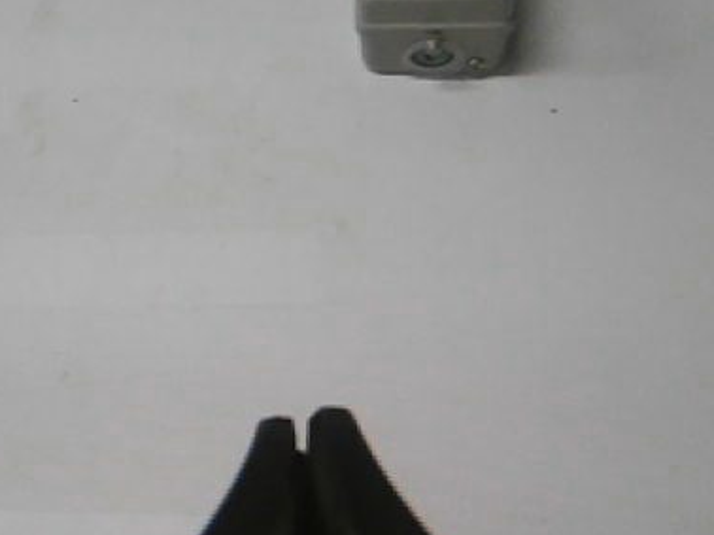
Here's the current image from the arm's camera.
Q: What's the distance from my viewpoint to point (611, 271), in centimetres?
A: 34.4 cm.
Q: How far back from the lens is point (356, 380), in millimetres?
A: 332 mm.
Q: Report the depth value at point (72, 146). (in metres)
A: 0.370 m.
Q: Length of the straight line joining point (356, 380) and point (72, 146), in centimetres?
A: 15.0 cm.
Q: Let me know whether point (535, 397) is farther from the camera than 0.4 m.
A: No.
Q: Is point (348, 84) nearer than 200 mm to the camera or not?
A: No.
